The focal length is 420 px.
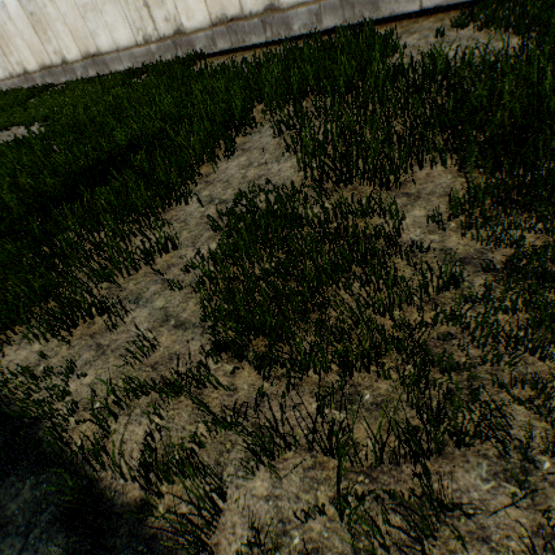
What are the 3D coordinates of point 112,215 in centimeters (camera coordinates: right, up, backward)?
(-238, 90, -570)

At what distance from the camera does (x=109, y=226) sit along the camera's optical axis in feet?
18.2

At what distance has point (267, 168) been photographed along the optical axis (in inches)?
237

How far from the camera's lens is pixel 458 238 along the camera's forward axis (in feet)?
12.9

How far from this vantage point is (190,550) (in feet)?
8.15

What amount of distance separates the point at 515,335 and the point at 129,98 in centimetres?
1126

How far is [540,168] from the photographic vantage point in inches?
157

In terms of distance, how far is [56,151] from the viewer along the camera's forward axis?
9389mm

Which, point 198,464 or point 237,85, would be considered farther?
point 237,85

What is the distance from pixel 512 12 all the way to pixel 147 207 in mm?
7545

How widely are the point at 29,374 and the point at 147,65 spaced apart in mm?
12317

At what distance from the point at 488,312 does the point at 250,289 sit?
1.93m

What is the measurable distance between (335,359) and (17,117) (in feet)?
53.1

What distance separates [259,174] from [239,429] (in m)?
3.90

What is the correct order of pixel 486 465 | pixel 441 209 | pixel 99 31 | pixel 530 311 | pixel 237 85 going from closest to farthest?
pixel 486 465 < pixel 530 311 < pixel 441 209 < pixel 237 85 < pixel 99 31

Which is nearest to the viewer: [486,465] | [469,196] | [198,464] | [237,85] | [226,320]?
[486,465]

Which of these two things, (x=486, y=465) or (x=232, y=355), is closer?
(x=486, y=465)

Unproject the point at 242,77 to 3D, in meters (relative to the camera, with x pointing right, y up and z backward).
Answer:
(-0.82, 4.51, -9.16)

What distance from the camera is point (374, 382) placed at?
304 centimetres

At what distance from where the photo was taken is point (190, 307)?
4.13 metres

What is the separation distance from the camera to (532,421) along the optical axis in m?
2.62

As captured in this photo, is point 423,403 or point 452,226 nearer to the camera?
point 423,403

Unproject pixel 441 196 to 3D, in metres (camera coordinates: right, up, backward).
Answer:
(1.66, 0.84, -4.45)
